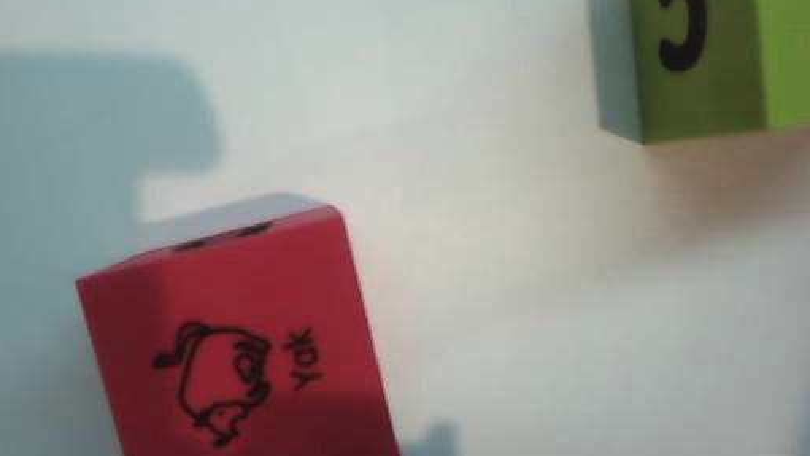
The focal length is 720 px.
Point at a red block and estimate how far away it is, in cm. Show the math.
Pixel: (232, 342)
Endpoints: (112, 405), (370, 337)
Span in the image = √((370 - 112)² + (405 - 337)²) = 267 px
Actual span ≈ 4.8 cm
Distance = focal length × actual span / span in the image = 720 × 4.8 / 267 = 12.9 cm
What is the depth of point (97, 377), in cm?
18.2
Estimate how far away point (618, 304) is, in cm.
18.2
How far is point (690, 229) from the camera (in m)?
0.181
